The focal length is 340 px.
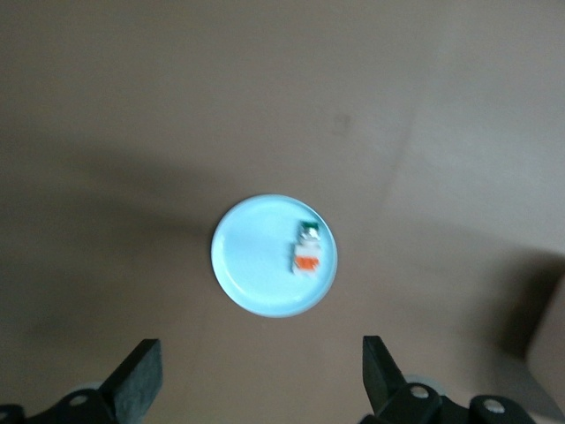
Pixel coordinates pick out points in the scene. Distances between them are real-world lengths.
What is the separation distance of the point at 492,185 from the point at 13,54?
28.10 inches

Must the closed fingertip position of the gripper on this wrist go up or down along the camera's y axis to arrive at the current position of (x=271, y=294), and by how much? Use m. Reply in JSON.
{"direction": "down", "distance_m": 0.059}

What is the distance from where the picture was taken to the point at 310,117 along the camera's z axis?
0.484m

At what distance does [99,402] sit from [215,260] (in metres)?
0.414

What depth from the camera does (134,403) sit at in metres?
0.123

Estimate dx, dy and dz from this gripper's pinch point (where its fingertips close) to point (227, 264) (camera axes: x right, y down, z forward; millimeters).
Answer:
(-78, 12, 357)

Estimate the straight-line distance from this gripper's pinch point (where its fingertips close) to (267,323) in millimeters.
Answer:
392

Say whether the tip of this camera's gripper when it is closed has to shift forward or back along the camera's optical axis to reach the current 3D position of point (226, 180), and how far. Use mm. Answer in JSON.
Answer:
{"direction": "forward", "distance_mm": 341}

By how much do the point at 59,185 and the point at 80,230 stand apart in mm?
74

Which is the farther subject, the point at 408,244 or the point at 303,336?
the point at 303,336

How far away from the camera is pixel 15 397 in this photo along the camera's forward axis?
590mm

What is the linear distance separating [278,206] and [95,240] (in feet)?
0.962

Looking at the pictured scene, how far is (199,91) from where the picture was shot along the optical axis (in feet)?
1.595

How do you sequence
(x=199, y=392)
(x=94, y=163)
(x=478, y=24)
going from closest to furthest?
1. (x=478, y=24)
2. (x=94, y=163)
3. (x=199, y=392)

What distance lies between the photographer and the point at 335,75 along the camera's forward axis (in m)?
0.473

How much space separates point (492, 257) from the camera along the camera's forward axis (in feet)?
1.651

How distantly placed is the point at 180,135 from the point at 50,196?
9.01 inches

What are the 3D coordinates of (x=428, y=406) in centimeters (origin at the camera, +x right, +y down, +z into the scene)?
(4.1, 5.5, 9.8)

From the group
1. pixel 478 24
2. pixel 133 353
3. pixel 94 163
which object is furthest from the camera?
pixel 94 163

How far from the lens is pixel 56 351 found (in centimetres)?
57.0

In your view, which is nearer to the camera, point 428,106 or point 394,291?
point 428,106

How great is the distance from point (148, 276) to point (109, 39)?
353mm

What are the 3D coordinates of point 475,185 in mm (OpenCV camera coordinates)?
(272, -43, 487)

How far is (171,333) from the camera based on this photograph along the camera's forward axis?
55.2 centimetres

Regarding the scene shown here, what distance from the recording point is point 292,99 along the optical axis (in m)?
0.481

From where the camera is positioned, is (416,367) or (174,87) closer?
(174,87)

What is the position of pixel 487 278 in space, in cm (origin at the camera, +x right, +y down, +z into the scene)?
(30.3, 9.4, 50.9)
